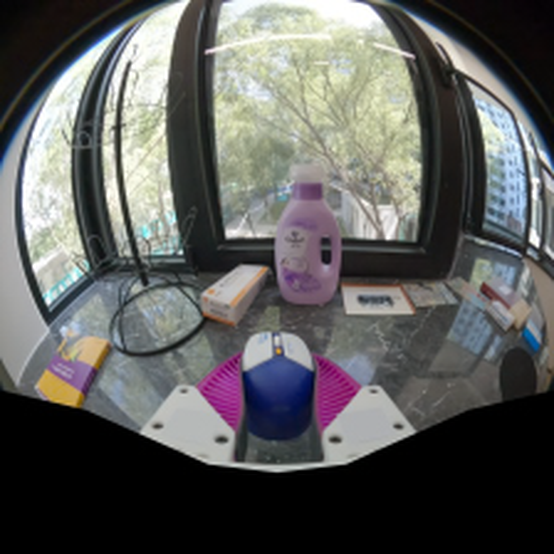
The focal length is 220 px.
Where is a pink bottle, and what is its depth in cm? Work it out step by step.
Position in the image: (302, 278)
Endpoints: (278, 234), (340, 234)
Apparent size = 340 - 278 = 62 px
Real size ≈ 11.5 cm
Depth = focal length * real size / apparent size = 220 * 11.5 / 62 = 40.8 cm
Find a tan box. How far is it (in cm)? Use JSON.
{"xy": [228, 298], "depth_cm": 38.9}
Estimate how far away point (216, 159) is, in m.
0.468
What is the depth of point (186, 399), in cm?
8.6
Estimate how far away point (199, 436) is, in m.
0.062
